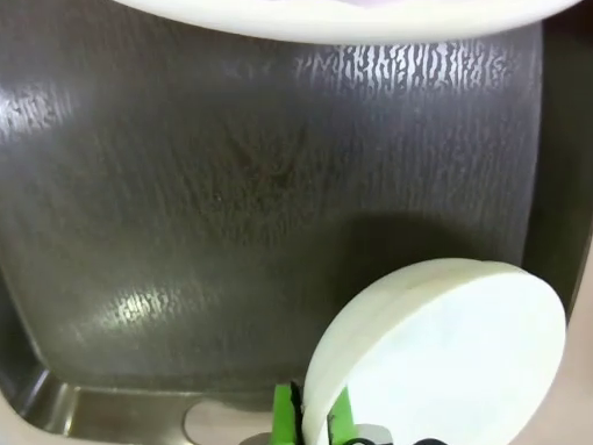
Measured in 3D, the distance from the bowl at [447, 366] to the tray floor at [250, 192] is 11 centimetres.
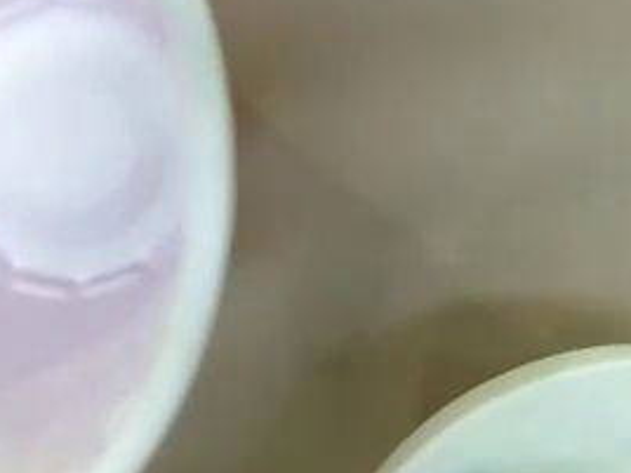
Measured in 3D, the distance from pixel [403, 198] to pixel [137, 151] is 6 centimetres.
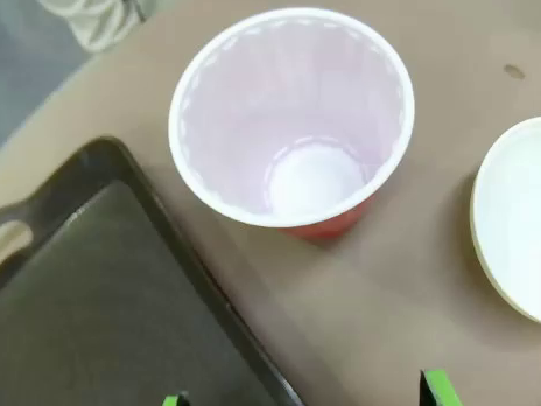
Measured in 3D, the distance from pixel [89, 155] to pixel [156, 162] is 5 centimetres.
